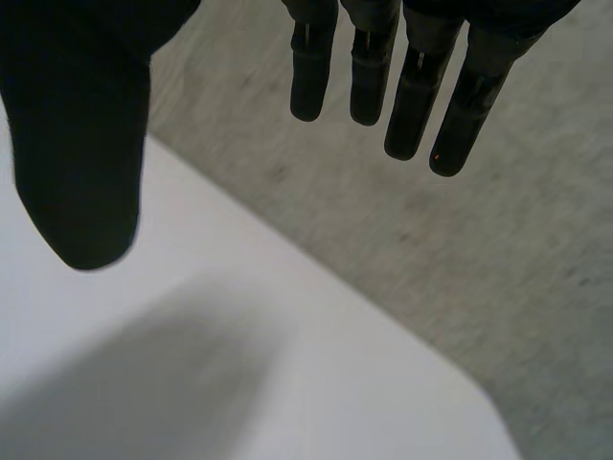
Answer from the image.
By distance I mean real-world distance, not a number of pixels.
The segment joining pixel (565,345) and pixel (608,359) has a length of 6.0 cm.
As far as I can tell, pixel (270,116) is 54.1 cm from the camera.
The estimated depth of pixel (417,196) from the camera is 53.1 cm.
From pixel (432,344) to pixel (417,196) it is 22.6 cm.
The photo places pixel (499,162) at a depth of 50.4 cm.
